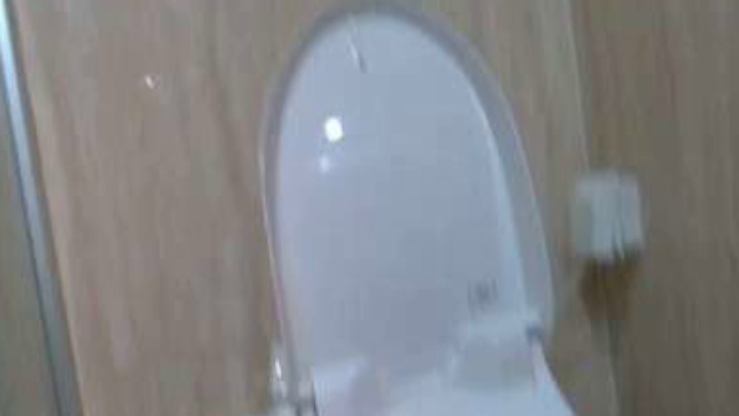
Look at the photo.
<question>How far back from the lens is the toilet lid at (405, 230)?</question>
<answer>Approximately 37.1 in</answer>
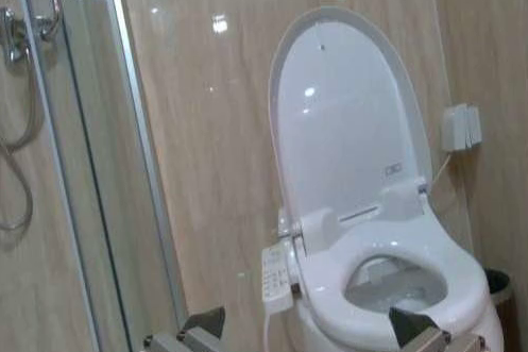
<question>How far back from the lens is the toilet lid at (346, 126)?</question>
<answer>Approximately 37.3 in</answer>
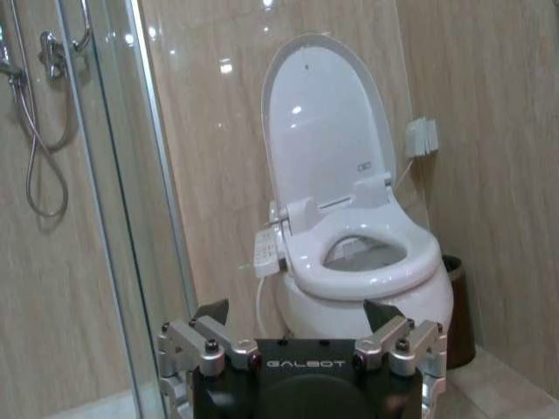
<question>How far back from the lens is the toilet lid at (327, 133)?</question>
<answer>Approximately 37.1 in</answer>
